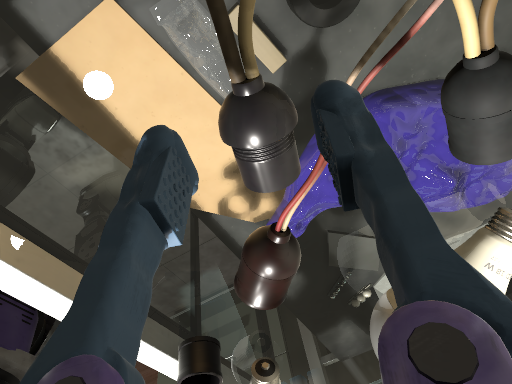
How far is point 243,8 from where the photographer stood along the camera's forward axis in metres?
0.133

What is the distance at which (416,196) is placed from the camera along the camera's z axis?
80mm

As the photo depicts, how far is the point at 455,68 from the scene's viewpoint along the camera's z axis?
16.9 cm

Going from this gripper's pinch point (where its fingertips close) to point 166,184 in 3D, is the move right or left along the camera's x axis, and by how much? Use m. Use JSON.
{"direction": "left", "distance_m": 0.026}

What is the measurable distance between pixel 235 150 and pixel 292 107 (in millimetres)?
32

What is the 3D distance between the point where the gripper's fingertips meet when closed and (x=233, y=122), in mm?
20

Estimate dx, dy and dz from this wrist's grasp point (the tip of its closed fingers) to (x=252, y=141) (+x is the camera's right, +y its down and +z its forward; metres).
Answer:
(0.001, -0.002, 0.015)

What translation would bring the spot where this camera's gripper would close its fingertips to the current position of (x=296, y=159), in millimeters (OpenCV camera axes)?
(22, 4, 36)

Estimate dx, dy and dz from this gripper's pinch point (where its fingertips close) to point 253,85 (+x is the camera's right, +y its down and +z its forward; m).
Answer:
(0.001, -0.024, 0.012)

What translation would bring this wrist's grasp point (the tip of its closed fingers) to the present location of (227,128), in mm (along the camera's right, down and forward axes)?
(-10, -8, 19)

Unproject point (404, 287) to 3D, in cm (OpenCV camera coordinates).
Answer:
(2.8, 1.8, 6.7)

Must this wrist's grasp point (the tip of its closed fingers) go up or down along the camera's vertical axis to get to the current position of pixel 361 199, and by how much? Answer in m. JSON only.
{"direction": "down", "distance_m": 0.022}

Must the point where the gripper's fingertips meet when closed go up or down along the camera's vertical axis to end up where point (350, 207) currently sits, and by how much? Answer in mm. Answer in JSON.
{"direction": "down", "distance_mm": 24}

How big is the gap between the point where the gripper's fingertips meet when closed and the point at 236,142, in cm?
2.0

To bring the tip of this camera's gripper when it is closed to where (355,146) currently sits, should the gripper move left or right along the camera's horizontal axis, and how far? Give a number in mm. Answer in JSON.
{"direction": "right", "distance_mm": 29}

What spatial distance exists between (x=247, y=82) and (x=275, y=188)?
0.168ft

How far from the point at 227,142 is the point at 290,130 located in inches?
1.11

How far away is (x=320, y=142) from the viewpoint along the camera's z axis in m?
0.128

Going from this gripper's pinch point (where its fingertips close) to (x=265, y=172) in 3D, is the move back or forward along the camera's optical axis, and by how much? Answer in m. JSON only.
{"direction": "forward", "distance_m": 0.029}

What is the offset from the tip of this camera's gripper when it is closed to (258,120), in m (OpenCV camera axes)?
(0.003, -0.010, 0.012)
